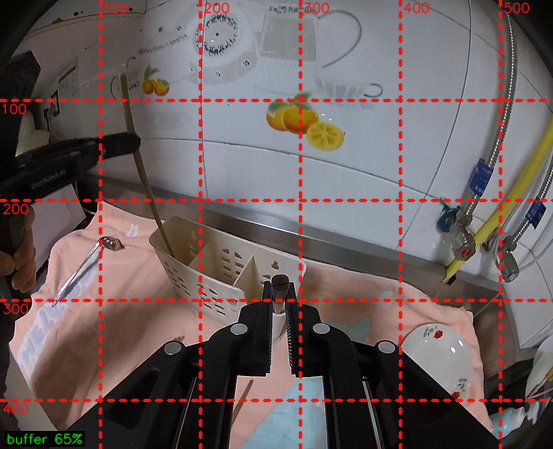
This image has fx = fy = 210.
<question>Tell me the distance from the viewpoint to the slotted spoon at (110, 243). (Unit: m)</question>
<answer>0.363</answer>
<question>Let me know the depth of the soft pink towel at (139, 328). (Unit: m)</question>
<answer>0.275</answer>
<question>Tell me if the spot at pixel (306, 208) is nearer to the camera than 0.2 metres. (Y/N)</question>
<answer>N</answer>
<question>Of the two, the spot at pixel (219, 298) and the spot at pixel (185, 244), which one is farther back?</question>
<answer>spot at pixel (185, 244)</answer>
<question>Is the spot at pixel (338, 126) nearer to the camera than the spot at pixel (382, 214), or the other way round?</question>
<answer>spot at pixel (338, 126)</answer>
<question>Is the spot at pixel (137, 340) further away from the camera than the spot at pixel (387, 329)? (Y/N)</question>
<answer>N</answer>
